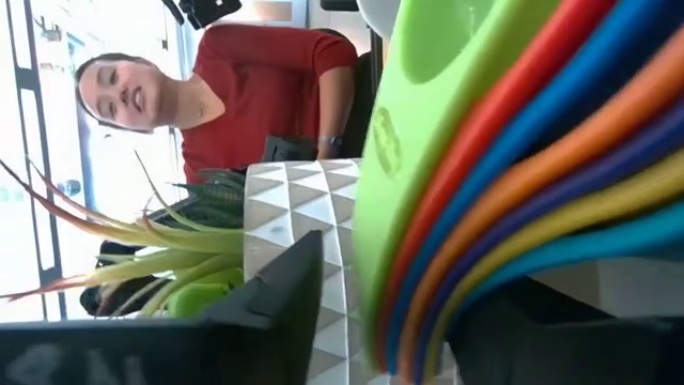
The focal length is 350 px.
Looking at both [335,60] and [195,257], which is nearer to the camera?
[195,257]

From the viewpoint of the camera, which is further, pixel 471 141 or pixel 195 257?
pixel 195 257

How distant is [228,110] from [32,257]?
2.86m

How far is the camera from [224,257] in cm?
15.1

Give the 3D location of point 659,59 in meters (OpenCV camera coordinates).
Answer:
(0.033, -0.014, 0.036)

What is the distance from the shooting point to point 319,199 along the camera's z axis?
14.7cm

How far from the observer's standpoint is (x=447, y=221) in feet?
0.20

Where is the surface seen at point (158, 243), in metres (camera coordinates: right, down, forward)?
(-0.078, 0.022, 0.147)

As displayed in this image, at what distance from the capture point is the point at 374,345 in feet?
0.28

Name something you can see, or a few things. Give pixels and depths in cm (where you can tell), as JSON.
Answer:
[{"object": "stacked handles", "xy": [502, 182], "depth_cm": 5.1}, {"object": "green handle", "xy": [374, 160]}]

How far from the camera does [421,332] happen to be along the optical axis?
7.7 centimetres

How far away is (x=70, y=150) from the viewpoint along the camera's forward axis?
2.92 metres

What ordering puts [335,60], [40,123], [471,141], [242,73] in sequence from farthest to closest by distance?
[40,123] > [242,73] > [335,60] > [471,141]

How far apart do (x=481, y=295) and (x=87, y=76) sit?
0.88 m

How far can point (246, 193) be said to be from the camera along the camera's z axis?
5.86 inches

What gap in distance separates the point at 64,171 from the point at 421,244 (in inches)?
144.42

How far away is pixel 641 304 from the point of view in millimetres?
95

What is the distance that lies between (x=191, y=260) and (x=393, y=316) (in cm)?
10.5
